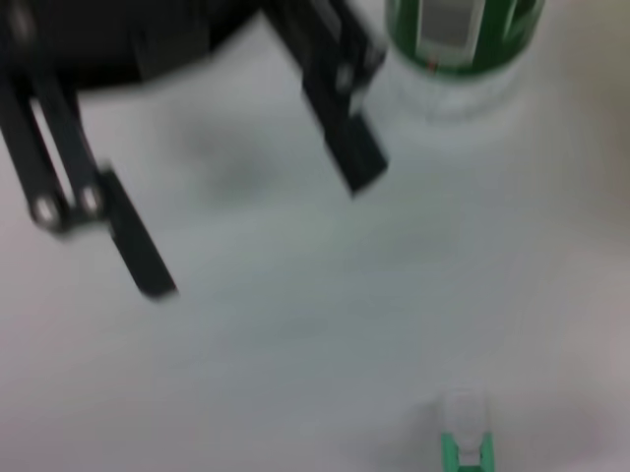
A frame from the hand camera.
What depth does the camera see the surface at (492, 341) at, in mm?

221

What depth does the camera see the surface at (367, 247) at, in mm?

239

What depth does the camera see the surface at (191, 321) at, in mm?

237

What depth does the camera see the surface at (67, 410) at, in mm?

230

